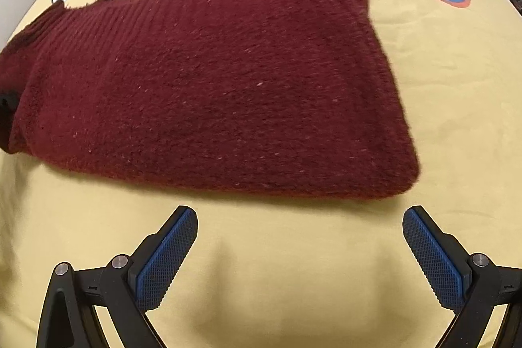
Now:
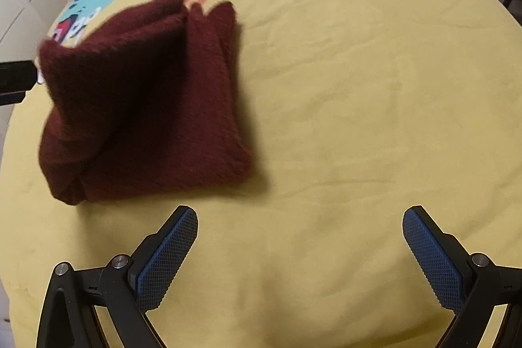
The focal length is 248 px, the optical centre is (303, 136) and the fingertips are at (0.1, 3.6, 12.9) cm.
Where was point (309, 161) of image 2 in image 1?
[441, 187]
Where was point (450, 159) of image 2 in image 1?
out of view
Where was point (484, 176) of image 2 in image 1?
out of view
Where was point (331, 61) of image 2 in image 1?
[457, 90]
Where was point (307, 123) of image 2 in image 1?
[439, 147]
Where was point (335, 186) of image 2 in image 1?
[456, 215]
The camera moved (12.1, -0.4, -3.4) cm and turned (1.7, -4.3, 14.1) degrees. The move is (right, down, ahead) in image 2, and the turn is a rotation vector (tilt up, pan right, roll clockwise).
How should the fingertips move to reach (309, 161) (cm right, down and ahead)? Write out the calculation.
In image 1: (441, 187)
Lens distortion: too large to triangulate
Depth by eye: about 19.2 cm
Right of the camera = (x - centre x) * depth / focal length = (309 - 303) * 19.2 / 248 = 0.5 cm
Down from the camera = (y - centre y) * depth / focal length = (161 - 136) * 19.2 / 248 = 1.9 cm
From the fingertips = (right, down, depth) - fingertips = (0.5, 1.9, 19.2) - (0.1, 3.6, 12.9) = (0.4, -1.7, 6.3) cm
Between the fingers? no
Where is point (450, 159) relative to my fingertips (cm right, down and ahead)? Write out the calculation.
In image 1: out of view, so can't triangulate
Depth by eye: about 17.5 cm
Right of the camera: about 12.0 cm
Down from the camera: about 1.9 cm
From the fingertips = (right, down, depth) - fingertips = (12.0, 1.9, 17.5) - (0.1, 3.6, 12.9) = (11.9, -1.7, 4.6) cm
Between the fingers? no
